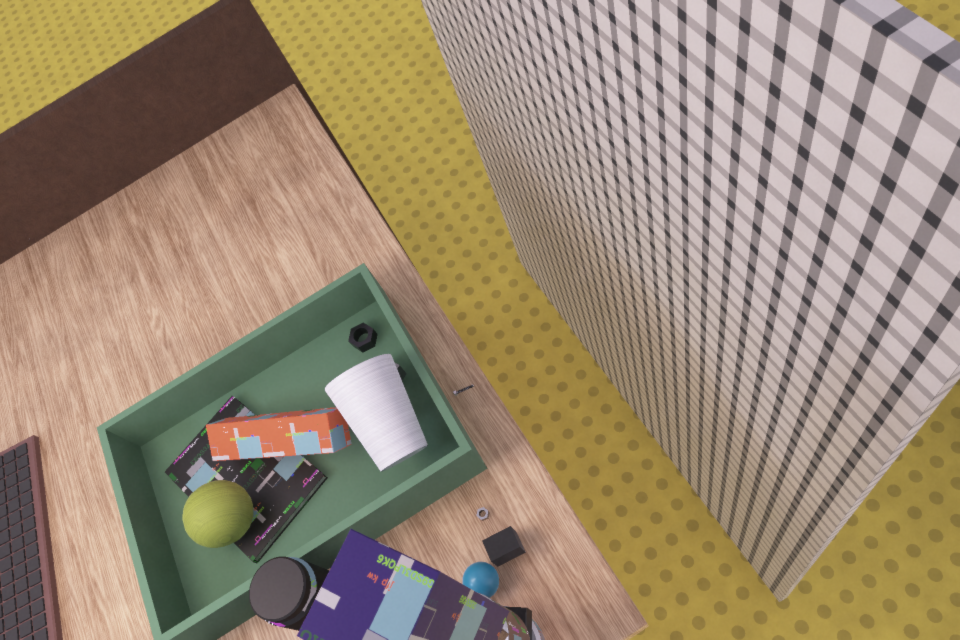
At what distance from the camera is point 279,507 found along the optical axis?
92.0 centimetres

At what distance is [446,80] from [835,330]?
204.0cm

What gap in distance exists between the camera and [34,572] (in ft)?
3.150

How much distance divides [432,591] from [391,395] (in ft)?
1.337

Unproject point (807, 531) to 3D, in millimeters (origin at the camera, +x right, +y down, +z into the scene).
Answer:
(460, 297, 1065)

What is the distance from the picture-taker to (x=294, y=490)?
36.44 inches

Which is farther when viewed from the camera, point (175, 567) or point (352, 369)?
point (175, 567)

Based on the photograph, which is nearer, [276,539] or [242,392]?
[276,539]

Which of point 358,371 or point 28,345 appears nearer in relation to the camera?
point 358,371

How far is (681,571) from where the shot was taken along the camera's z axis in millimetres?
1628

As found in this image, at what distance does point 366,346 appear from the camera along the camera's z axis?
99.7 centimetres

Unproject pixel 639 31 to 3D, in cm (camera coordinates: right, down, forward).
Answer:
(13.5, -24.5, 64.2)

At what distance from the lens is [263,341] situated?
3.235ft

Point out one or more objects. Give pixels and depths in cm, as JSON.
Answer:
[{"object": "ball", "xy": [481, 578], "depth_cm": 80.0}, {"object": "cup", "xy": [378, 410], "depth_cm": 83.3}]

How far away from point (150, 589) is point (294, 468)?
0.204 m

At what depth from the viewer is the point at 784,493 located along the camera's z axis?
105.8 cm

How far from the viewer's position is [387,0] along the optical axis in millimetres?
2729

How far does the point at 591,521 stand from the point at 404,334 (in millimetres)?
979
